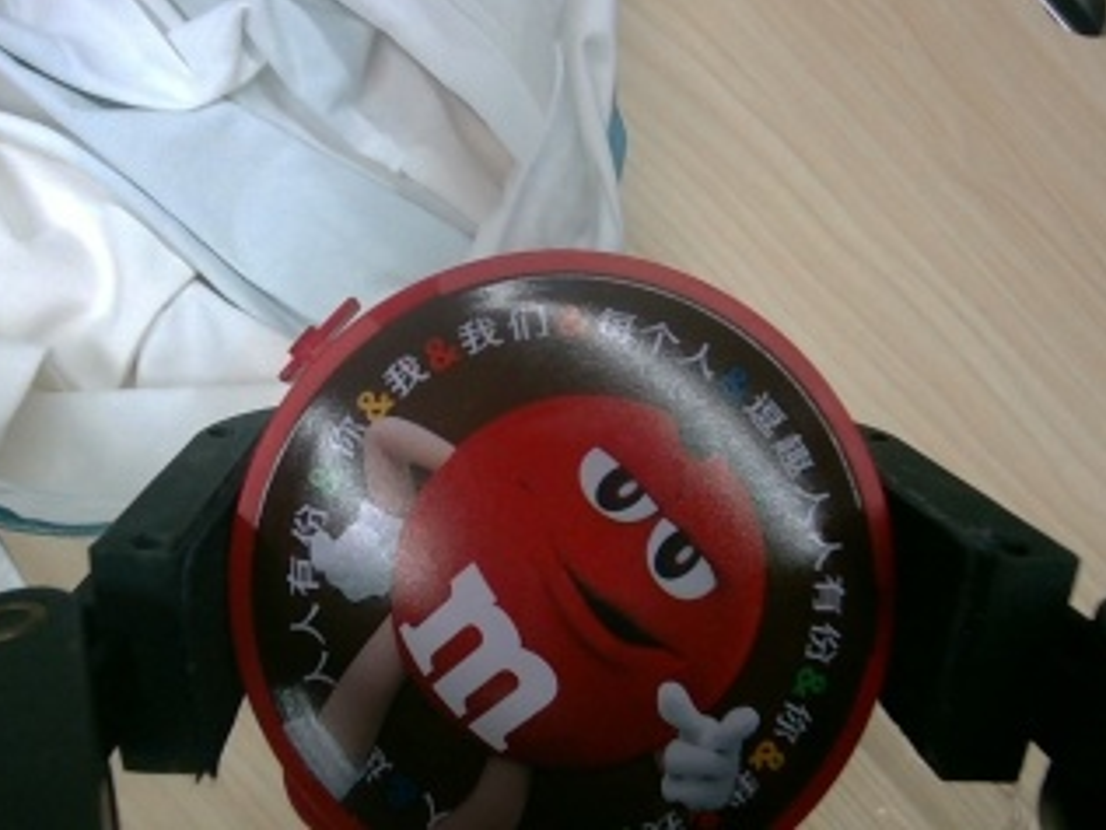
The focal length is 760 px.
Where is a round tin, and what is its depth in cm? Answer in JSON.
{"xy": [561, 551], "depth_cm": 6.8}
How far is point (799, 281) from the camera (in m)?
0.296
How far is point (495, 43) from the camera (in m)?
0.218
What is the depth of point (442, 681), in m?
0.069
